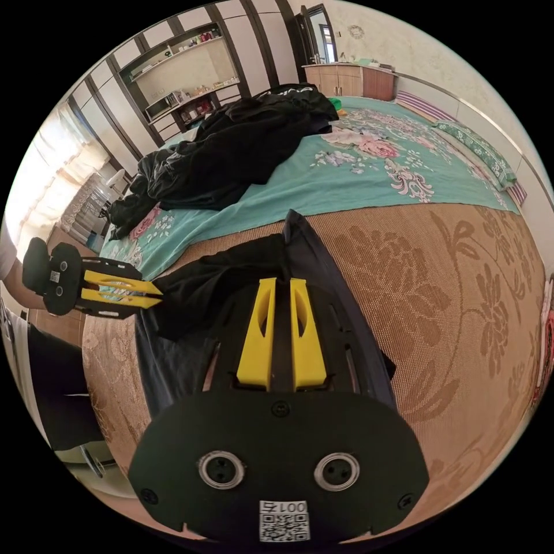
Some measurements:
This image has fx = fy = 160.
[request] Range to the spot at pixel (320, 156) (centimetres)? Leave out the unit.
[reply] 29.7
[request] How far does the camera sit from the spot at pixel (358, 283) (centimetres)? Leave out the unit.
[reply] 20.0
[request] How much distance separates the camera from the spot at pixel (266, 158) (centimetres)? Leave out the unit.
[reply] 28.7
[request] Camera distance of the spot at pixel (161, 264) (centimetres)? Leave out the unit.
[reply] 26.1
